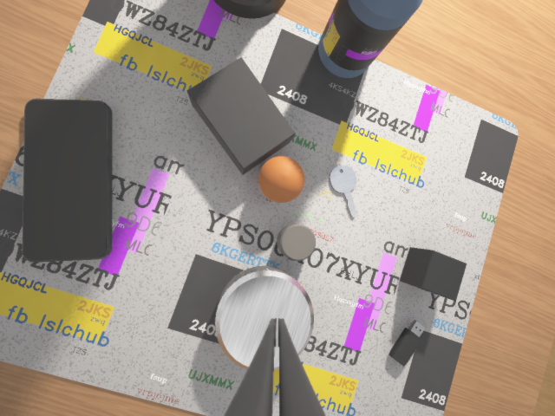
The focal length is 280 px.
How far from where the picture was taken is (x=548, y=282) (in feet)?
1.056

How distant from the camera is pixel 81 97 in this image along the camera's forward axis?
0.840ft

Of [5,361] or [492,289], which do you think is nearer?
[5,361]

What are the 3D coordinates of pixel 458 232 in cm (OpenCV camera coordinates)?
(19.8, 2.7, 30.6)

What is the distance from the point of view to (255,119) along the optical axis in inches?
9.74

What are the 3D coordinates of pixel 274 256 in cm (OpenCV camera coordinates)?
(-0.3, 4.8, 27.4)

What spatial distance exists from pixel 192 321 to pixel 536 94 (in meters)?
0.462

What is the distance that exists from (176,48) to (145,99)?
5.9 centimetres

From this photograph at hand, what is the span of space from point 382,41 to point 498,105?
0.621 ft

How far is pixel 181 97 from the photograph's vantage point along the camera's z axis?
0.884 feet

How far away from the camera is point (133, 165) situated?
10.22 inches

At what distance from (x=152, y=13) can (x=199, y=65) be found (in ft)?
0.214

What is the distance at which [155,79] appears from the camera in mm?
267

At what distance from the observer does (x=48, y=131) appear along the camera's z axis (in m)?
0.243

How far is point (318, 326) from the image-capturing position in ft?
0.909

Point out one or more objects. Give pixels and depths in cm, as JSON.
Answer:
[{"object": "can", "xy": [256, 310], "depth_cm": 23.5}, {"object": "phone", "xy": [67, 180], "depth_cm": 24.3}, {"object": "box", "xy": [241, 115], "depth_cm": 24.6}, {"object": "ball", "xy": [281, 179], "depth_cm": 23.6}, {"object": "cylinder", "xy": [296, 242], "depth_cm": 25.4}, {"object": "plug", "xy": [407, 343], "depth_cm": 27.9}]

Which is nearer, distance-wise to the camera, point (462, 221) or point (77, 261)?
point (77, 261)

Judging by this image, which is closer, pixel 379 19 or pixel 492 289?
pixel 379 19
